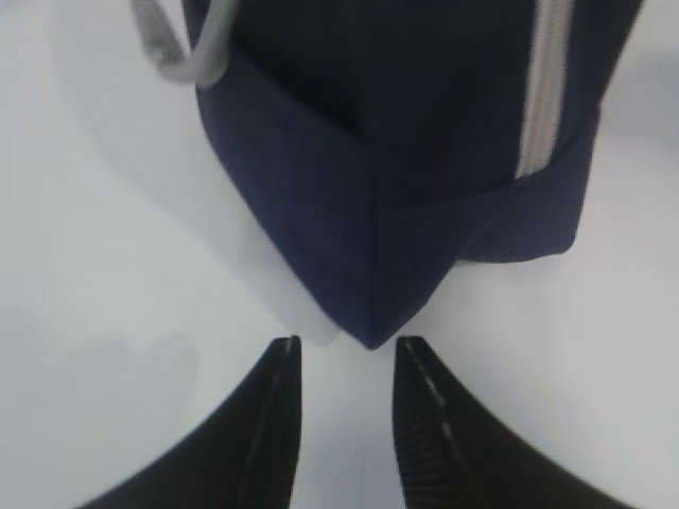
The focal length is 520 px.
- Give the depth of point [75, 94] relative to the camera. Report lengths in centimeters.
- 41.7 centimeters
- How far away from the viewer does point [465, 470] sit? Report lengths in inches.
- 2.8 inches
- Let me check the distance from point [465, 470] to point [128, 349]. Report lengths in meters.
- 0.268 meters
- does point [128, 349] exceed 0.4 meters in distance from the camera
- no
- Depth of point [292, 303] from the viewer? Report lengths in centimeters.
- 31.2 centimeters
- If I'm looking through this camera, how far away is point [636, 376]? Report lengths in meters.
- 0.282 meters
